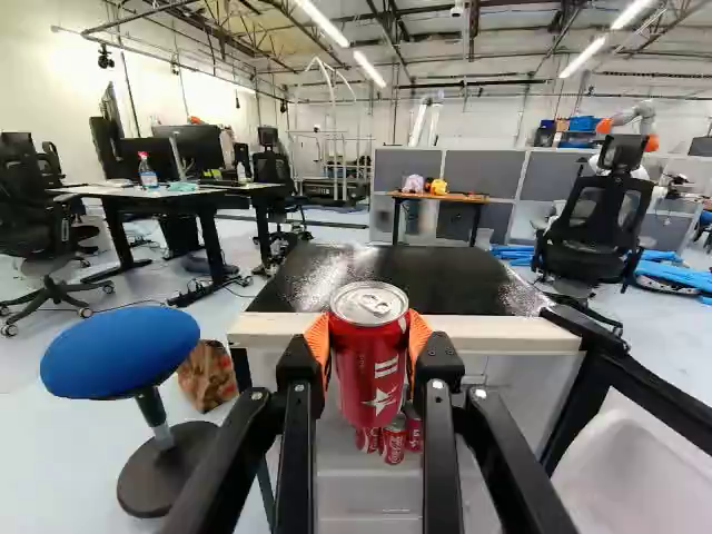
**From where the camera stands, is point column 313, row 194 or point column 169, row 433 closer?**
The nearer one is point column 169, row 433.

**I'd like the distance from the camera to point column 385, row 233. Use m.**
The depth is 3.7m.

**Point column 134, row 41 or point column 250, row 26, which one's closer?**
The closer one is point column 134, row 41.

